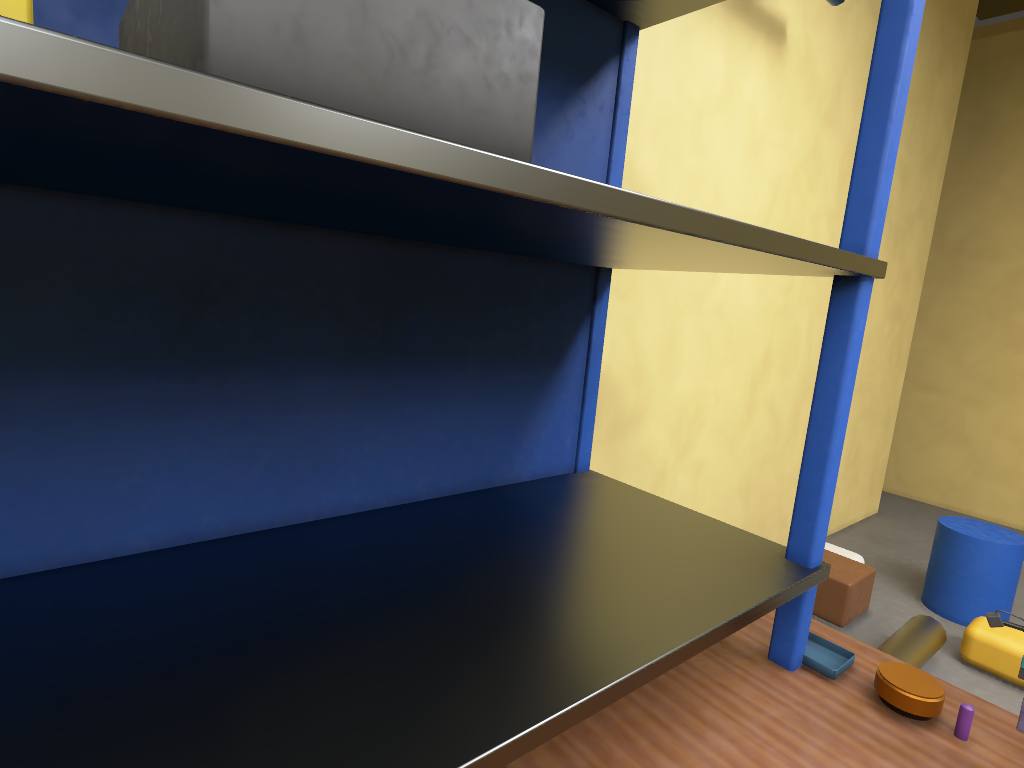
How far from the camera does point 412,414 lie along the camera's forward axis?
5.187ft

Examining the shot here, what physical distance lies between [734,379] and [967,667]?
6.276 ft

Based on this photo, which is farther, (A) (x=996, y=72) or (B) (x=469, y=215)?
(A) (x=996, y=72)

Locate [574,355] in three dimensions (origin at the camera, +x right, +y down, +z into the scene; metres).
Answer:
(0.208, -0.095, 1.940)

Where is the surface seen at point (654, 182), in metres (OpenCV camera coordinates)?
(0.642, -0.908, 2.631)

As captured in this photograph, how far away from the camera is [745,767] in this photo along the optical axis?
115.5 cm

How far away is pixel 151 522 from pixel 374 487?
50.8 cm

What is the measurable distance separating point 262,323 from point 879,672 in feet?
5.428

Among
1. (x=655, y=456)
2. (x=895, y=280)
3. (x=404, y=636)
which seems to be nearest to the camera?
(x=404, y=636)

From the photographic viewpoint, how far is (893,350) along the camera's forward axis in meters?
4.971

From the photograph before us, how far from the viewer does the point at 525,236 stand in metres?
1.100

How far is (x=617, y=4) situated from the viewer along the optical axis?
5.620ft

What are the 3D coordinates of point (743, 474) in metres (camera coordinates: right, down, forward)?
(1.453, 0.568, 3.662)

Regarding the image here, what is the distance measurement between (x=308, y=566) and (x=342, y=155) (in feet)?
3.153

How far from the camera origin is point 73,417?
1105 millimetres

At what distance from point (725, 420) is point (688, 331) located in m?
0.710

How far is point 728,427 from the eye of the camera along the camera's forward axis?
3.440 metres

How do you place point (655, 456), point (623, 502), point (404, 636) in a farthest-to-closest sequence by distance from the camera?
1. point (655, 456)
2. point (623, 502)
3. point (404, 636)

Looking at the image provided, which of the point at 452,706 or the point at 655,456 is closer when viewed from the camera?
the point at 452,706

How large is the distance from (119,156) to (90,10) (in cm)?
66.0

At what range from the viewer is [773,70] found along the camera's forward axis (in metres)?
3.073

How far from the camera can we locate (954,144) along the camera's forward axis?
5623 mm

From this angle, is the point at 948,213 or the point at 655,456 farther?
the point at 948,213
